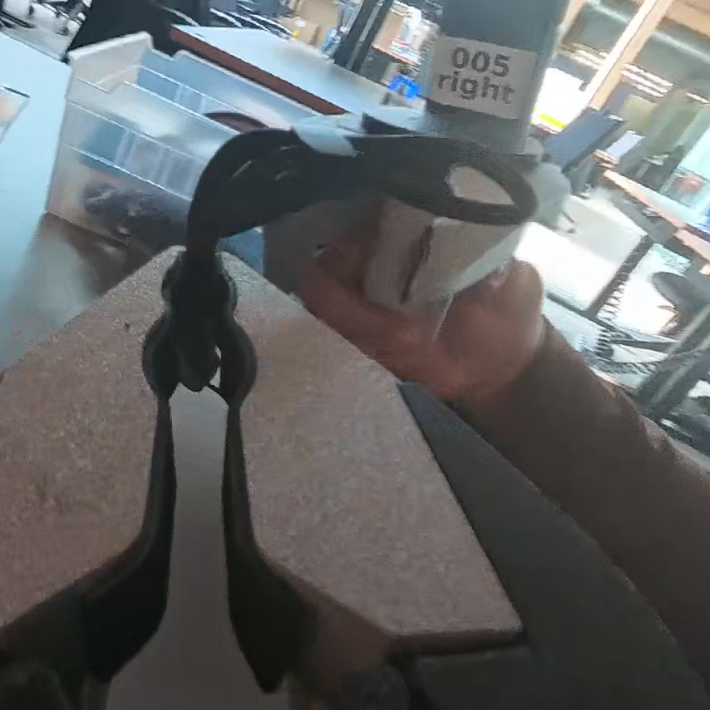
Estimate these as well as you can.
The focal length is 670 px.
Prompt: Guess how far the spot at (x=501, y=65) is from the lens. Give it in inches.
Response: That's 11.2 inches.

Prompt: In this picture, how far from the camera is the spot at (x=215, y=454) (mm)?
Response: About 302 millimetres from the camera.

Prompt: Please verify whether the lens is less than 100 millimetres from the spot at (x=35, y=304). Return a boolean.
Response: False

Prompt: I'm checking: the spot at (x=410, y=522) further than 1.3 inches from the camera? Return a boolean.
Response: True

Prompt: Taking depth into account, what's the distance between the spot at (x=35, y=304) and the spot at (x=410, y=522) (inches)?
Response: approx 11.7 inches

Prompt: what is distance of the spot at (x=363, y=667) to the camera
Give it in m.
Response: Depth: 0.067 metres.

